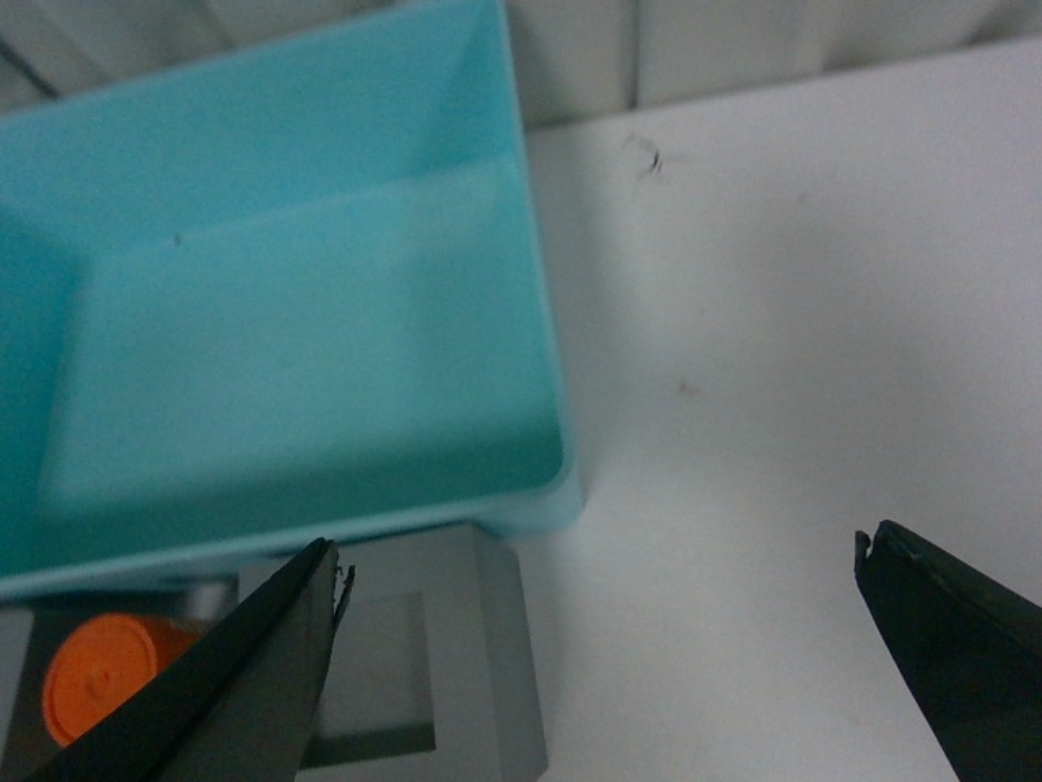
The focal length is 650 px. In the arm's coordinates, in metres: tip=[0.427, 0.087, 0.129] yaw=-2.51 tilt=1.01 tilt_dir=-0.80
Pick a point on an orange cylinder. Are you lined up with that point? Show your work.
Orange cylinder: at (114, 652)
Where the gripper would land, going straight down: (636, 660)
Offset right in the picture ≈ -0.188 m
Offset up in the picture ≈ -0.005 m
Picture right, in the arm's axes = (cos(yaw), sin(yaw)) = (cos(-2.51), sin(-2.51)) = (-0.807, -0.590)
Picture up, in the arm's axes = (-sin(yaw), cos(yaw)) = (0.590, -0.807)
Move = offset right × picture right + offset up × picture up = -0.188 × (-0.807, -0.590) + (-0.005) × (0.590, -0.807) = (0.149, 0.115) m
New position = tip + move = (0.427, 0.087) + (0.149, 0.115) = (0.576, 0.202) m
Distance to move = √(0.149² + 0.115²) = 0.188 m
Lined up (within 0.02 m)? 0.188 ≥ 0.02, so no
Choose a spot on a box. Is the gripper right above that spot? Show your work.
Box: at (277, 329)
Where the gripper would land, going straight down: (636, 660)
Offset right in the picture ≈ -0.193 m
Offset up in the picture ≈ 0.177 m
Picture right, in the arm's axes = (cos(yaw), sin(yaw)) = (cos(-2.51), sin(-2.51)) = (-0.807, -0.590)
Picture up, in the arm's axes = (-sin(yaw), cos(yaw)) = (0.590, -0.807)
Move = offset right × picture right + offset up × picture up = -0.193 × (-0.807, -0.590) + 0.177 × (0.590, -0.807) = (0.260, -0.029) m
New position = tip + move = (0.427, 0.087) + (0.260, -0.029) = (0.687, 0.058) m
Distance to move = √(0.260² + (-0.029)²) = 0.262 m
Lined up (within 0.02 m)? 0.262 ≥ 0.02, so no
